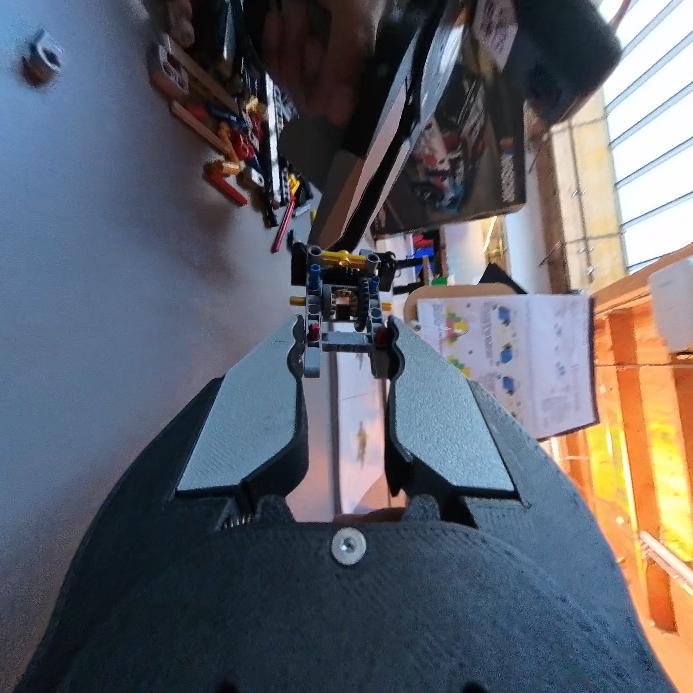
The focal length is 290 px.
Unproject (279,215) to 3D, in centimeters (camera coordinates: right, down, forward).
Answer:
(-5.7, -11.1, 24.7)

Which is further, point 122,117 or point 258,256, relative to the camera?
point 258,256

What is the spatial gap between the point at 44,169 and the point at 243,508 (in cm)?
13.2

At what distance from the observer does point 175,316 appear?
144 millimetres

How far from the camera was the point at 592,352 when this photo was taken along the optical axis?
0.66 meters

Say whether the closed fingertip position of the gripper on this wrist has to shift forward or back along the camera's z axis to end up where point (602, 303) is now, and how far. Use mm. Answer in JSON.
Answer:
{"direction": "forward", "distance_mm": 3953}

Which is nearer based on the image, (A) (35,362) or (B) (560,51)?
(A) (35,362)

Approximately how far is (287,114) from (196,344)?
0.21 meters

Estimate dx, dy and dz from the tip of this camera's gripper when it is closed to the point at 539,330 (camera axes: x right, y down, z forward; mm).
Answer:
(387, -18, 428)

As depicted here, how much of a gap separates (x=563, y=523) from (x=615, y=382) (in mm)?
6165

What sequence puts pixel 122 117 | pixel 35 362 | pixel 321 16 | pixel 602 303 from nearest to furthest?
pixel 35 362 → pixel 122 117 → pixel 321 16 → pixel 602 303

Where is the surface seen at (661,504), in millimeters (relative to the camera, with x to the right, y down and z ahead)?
(4267, 2145, 3940)

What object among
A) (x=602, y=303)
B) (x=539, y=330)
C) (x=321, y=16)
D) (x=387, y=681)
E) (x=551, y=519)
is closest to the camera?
(x=387, y=681)

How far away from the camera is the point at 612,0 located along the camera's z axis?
433.3 cm

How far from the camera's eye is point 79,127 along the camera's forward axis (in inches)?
4.38

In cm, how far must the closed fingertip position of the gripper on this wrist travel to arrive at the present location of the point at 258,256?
10.2

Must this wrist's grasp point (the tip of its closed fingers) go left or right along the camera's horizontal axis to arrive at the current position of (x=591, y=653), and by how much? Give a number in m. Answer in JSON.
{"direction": "right", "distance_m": 0.033}

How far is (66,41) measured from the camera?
0.11m

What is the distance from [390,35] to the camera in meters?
0.13

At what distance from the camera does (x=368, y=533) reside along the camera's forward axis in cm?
5.2

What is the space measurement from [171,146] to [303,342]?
0.408 feet

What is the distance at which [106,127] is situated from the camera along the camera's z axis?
0.394 ft

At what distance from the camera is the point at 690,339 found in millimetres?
2279

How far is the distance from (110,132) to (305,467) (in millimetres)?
157

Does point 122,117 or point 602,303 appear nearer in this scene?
point 122,117

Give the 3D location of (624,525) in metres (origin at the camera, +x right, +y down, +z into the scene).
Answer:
(4.288, 2.763, 4.483)

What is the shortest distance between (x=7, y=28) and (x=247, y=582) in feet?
0.57
